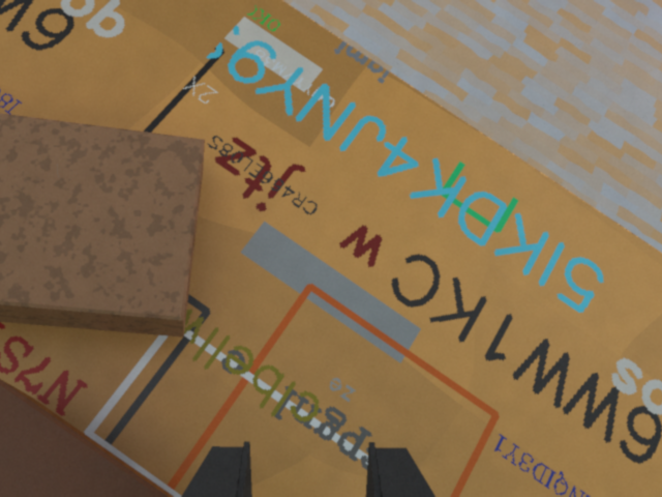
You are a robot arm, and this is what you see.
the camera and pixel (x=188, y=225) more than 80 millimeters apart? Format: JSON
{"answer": true}
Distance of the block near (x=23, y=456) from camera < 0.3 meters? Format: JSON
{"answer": true}
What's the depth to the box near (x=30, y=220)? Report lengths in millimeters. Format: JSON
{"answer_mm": 175}
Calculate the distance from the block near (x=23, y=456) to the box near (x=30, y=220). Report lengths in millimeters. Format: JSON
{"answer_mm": 65}
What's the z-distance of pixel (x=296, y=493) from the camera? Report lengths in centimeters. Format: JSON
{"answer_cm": 18.7}
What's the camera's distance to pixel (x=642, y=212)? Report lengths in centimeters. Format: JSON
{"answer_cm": 135.3}
